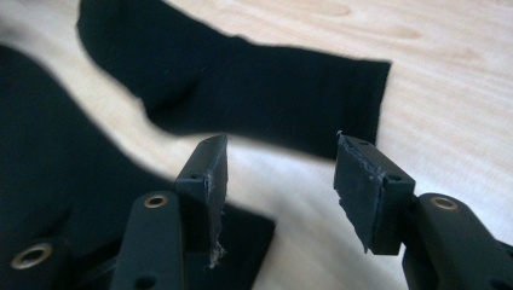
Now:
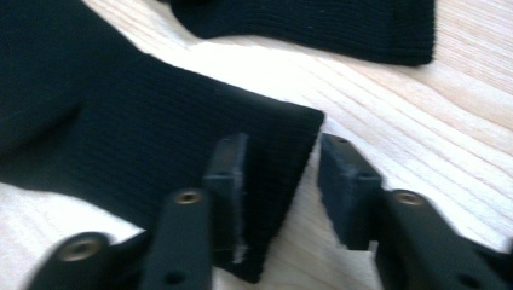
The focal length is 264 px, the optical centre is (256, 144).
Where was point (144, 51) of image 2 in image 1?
[125, 150]
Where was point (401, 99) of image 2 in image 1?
hidden
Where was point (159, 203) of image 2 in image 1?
on the gripper
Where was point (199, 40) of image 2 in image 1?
[172, 138]
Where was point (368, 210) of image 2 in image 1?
on the gripper
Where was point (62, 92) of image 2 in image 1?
[54, 194]
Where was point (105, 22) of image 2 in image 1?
[94, 122]
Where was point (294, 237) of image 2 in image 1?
out of view
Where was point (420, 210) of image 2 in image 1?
on the gripper
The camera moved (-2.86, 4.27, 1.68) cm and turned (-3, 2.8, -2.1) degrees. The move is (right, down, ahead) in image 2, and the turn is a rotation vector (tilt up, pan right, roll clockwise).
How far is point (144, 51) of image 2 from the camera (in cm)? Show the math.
In image 1: (125, 150)
Lens distortion: small
Corrected for the turn = (125, 150) rotated by (3, -2.8, 2.1) degrees = (109, 131)
Parallax in y = 131 − 51 = 80 px
Pixels from centre = 131 − 144 = -13 px
Depth = (focal length × move down − pixels from centre × move ahead) / parallax = (264 × 4.27 − (-13) × 1.68) / 80 = (1127.28 − (-21.84)) / 80 = 1149.12 / 80 = 14.4 cm
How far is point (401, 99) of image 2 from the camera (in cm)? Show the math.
In image 1: hidden, so can't triangulate
Estimated depth ≈ 12.5 cm
